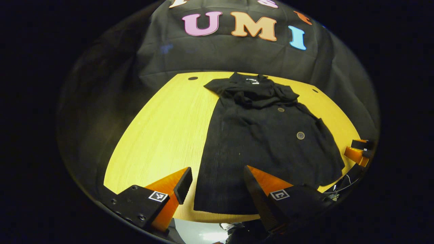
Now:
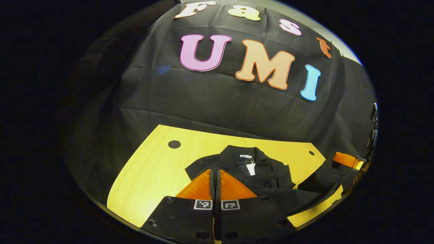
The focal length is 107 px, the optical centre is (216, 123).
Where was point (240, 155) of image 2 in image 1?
[246, 78]
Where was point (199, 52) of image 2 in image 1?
[200, 24]
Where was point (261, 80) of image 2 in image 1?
[252, 35]
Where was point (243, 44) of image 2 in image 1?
[232, 15]
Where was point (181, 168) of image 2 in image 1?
[202, 86]
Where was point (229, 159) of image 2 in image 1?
[237, 78]
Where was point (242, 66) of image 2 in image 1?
[235, 27]
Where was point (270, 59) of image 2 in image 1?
[255, 22]
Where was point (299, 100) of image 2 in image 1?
[291, 49]
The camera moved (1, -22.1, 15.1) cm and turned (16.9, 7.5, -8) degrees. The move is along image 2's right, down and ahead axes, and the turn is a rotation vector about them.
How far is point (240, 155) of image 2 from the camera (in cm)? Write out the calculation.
Same point in image 1: (246, 78)
Lens distortion: too large to triangulate
Depth ≈ 39.7 cm
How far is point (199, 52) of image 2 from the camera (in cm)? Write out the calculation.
Same point in image 1: (200, 24)
Lens distortion: too large to triangulate
Depth ≈ 47.3 cm
